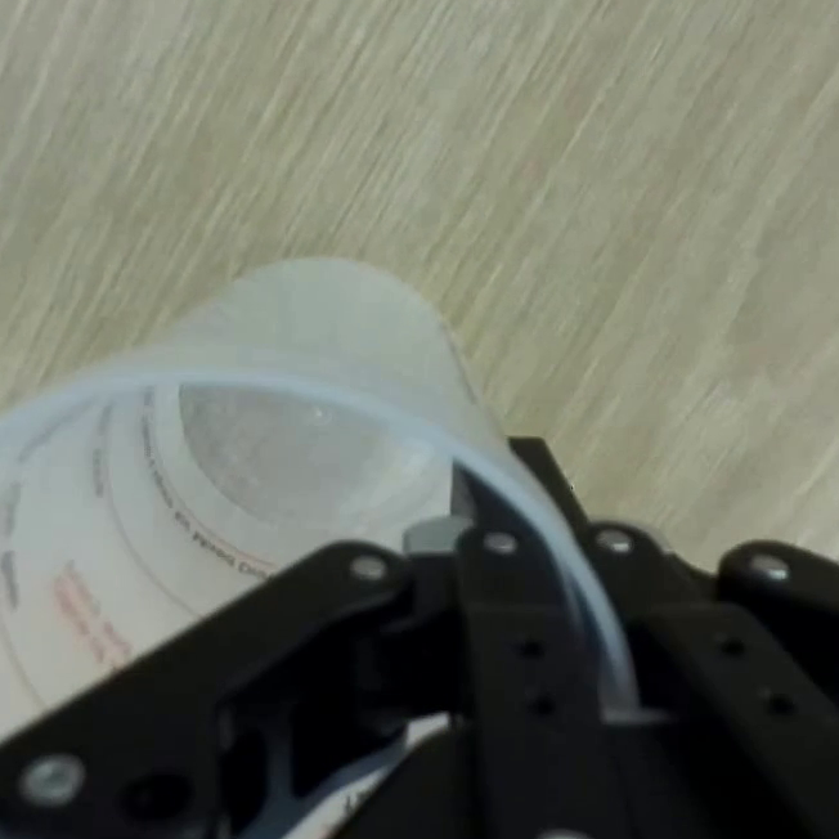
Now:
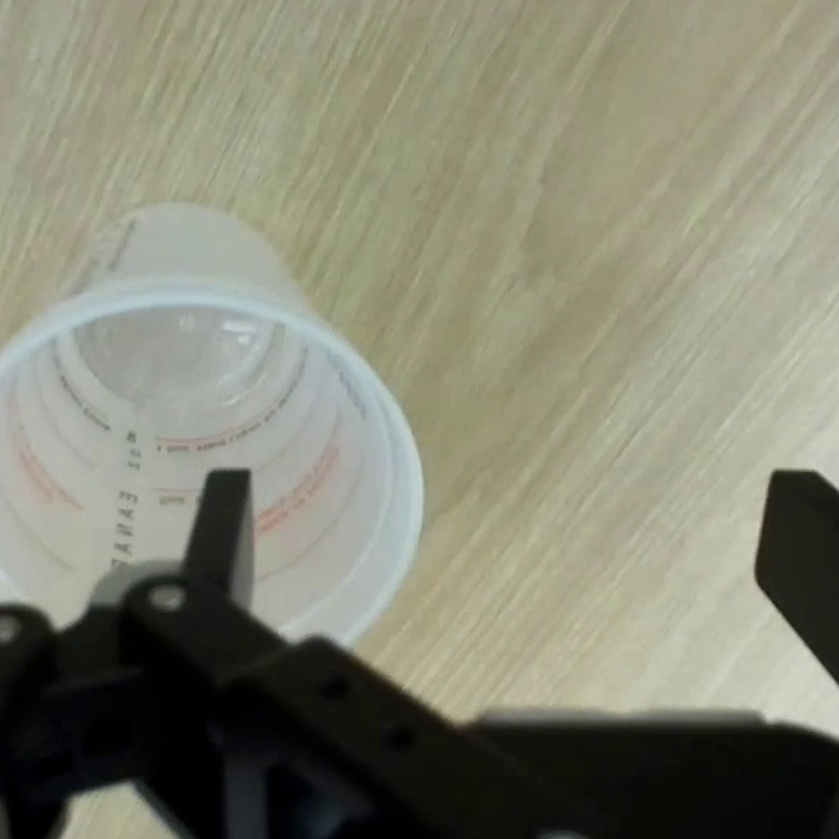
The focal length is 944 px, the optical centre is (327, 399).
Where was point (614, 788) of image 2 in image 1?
on the gripper
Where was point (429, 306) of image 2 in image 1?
[604, 409]
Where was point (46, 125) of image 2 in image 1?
[140, 144]
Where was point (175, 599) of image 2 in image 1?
on the gripper
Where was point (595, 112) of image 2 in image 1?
[832, 166]
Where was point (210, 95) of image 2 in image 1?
[346, 118]
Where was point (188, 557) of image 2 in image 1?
on the gripper
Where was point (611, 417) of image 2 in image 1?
hidden
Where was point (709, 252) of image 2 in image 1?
out of view
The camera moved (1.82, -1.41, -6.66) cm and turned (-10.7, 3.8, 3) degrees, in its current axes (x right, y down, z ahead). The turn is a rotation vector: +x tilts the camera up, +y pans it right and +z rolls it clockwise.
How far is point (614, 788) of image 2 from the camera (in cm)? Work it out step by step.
In image 1: it moves with the camera, so can't triangulate
Depth by eye ≈ 8.7 cm
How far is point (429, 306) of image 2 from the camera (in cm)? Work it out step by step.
In image 1: (604, 409)
Lens distortion: small
Corrected for the turn = (604, 409) rotated by (10.7, -3.8, -3) degrees = (537, 219)
Shift in x = 537 - 429 = 108 px
Pixels from centre = 537 - 327 = 210 px
Depth = (focal length × move right - pixels from centre × move ahead) / shift = (944 × 1.82 - 210 × (-6.66)) / 108 = (1718.08 - (-1398.6)) / 108 = 3116.68 / 108 = 28.9 cm
